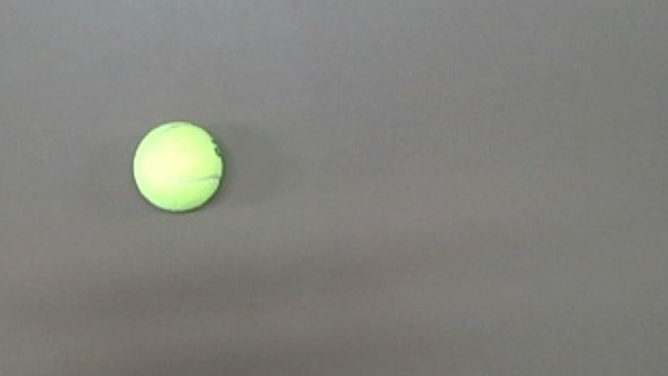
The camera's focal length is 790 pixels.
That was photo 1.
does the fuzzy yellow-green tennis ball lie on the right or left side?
Left.
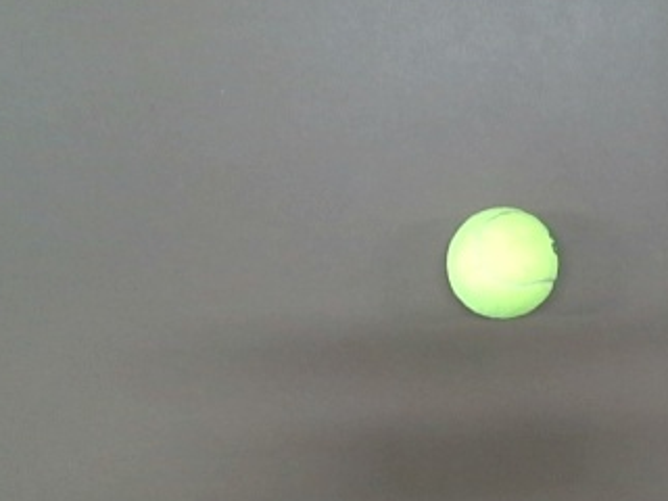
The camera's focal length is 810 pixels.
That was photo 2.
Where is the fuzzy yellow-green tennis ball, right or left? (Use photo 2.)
Right.
